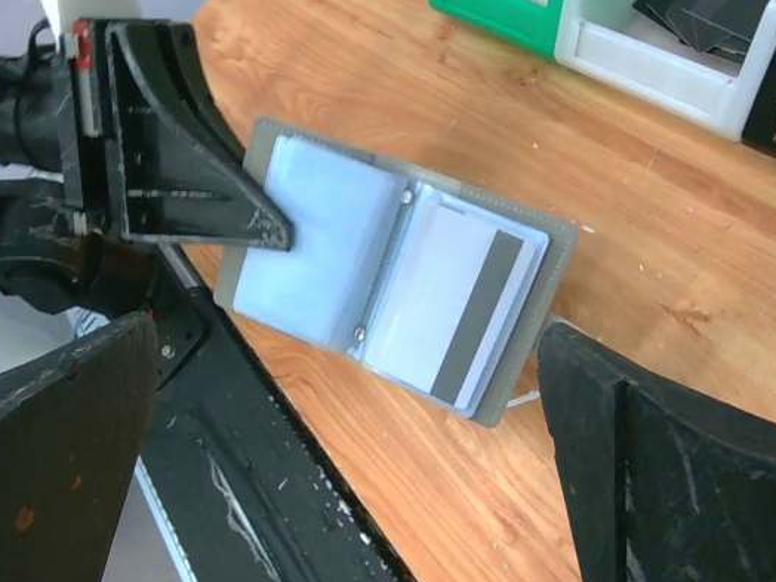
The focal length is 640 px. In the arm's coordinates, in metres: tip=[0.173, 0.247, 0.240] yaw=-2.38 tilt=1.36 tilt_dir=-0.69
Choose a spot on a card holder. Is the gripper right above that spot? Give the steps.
Card holder: at (415, 279)
Spot straight below the gripper: (588, 455)
Error right in the picture ≈ -0.043 m
Error up in the picture ≈ 0.068 m
Picture right, in the arm's axes = (cos(yaw), sin(yaw)) = (cos(-2.38), sin(-2.38)) = (-0.724, -0.690)
Picture up, in the arm's axes = (-sin(yaw), cos(yaw)) = (0.690, -0.724)
Move = error right × picture right + error up × picture up = -0.043 × (-0.724, -0.690) + 0.068 × (0.690, -0.724) = (0.078, -0.020) m
Goal = tip + move = (0.173, 0.247) + (0.078, -0.020) = (0.251, 0.227) m
Length of the move = √(0.078² + (-0.020)²) = 0.081 m
Lined up (within 0.02 m)? 0.081 ≥ 0.02, so no
